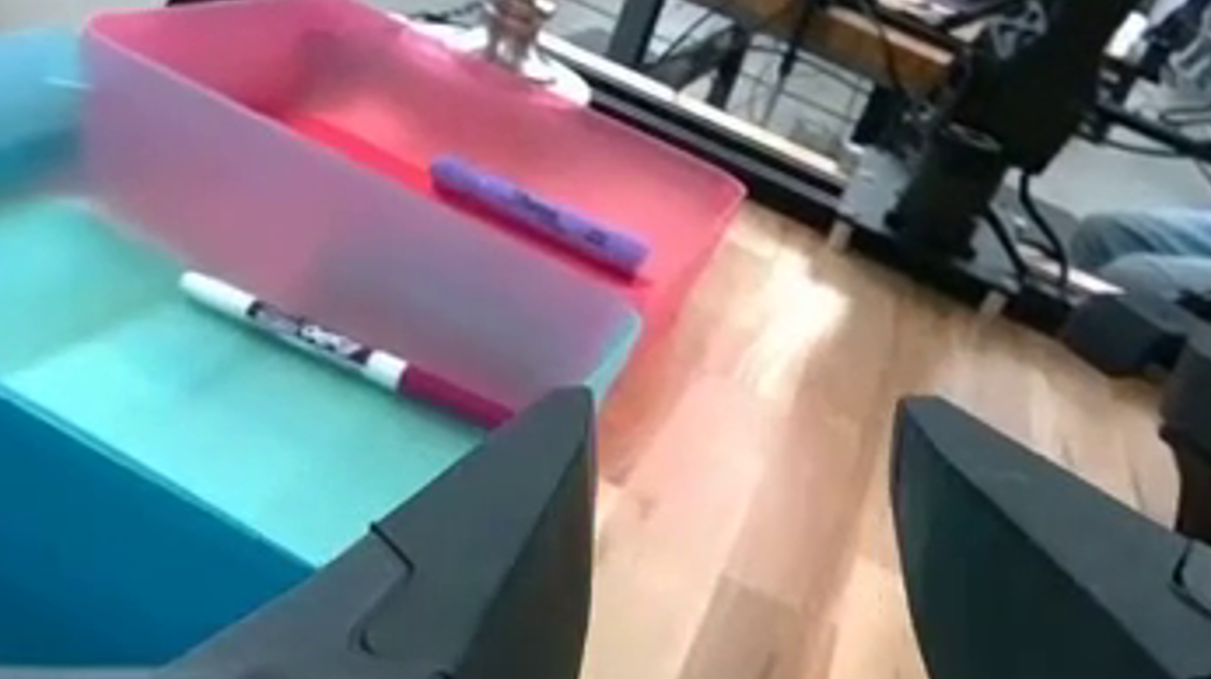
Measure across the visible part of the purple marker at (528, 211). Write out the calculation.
True span ≈ 11.9 cm
Edges: (433, 168), (643, 264)
Span in the image = √((643 - 433)² + (264 - 168)²) = 231 px
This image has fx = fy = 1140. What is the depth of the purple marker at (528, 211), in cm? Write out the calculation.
Depth = focal length × true span / span in the image = 1140 × 11.9 / 231 = 58.7 cm
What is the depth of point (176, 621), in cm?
23.7
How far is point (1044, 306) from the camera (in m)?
0.736
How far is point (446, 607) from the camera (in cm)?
6.4
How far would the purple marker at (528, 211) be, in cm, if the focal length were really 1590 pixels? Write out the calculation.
Depth = focal length × true span / span in the image = 1590 × 11.9 / 231 = 81.9 cm
